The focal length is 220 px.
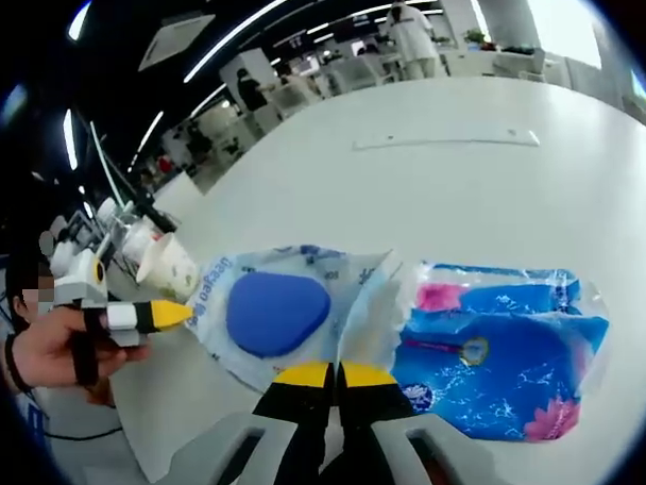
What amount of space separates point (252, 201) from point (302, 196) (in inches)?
4.60

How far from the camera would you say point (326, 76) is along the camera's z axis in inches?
101.43

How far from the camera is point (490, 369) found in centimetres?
8.3

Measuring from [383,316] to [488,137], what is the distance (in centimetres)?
30.1

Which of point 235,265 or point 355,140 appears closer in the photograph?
point 235,265

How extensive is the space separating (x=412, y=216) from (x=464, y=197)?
5.8 centimetres

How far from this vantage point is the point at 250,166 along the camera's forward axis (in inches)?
21.42

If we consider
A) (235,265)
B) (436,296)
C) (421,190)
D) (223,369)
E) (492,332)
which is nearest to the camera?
(492,332)

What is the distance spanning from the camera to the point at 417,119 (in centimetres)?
34.6

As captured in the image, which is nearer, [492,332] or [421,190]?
[492,332]

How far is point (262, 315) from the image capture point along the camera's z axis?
179 millimetres

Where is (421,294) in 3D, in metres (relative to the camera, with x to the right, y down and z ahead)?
(0.066, 0.034, 0.138)

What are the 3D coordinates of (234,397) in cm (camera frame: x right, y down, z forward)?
(-7.5, 12.7, 14.4)

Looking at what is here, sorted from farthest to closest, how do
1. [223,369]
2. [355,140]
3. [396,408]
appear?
[355,140] > [223,369] > [396,408]

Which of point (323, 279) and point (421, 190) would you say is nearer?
point (323, 279)

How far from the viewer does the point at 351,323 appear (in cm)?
11.3

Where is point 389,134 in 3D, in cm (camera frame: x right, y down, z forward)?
(11.0, -18.3, 33.8)

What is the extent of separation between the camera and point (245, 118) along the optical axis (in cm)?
310.9

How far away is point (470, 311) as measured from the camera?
3.70 inches

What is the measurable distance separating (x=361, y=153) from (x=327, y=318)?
261 mm

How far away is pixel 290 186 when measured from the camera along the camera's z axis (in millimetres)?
345

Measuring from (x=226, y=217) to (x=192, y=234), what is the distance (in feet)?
0.358

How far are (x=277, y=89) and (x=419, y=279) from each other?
2.871m
